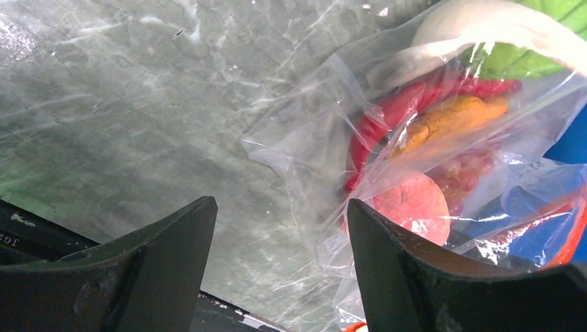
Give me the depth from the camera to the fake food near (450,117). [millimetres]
Somewhere near 196 millimetres.

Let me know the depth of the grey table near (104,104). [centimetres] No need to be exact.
That's 13 centimetres.

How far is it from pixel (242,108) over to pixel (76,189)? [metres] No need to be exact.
My estimate is 0.09 metres.

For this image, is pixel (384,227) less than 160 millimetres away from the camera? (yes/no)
Yes

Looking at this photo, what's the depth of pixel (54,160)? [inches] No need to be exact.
5 inches, roughly.

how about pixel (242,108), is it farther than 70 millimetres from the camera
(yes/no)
Yes

